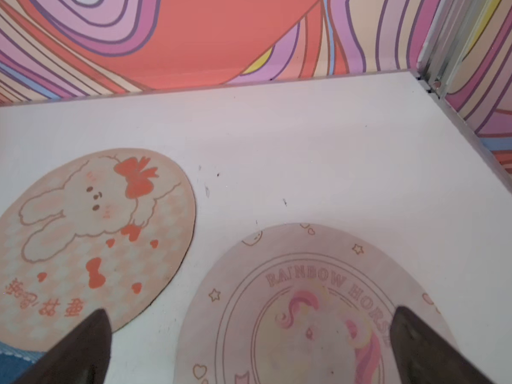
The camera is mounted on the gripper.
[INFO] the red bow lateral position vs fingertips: left 0.124 m
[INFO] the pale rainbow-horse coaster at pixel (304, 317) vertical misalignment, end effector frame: down 0.091 m
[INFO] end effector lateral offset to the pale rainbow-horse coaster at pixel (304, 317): right 0.033 m
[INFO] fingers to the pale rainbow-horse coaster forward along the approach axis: 0.070 m
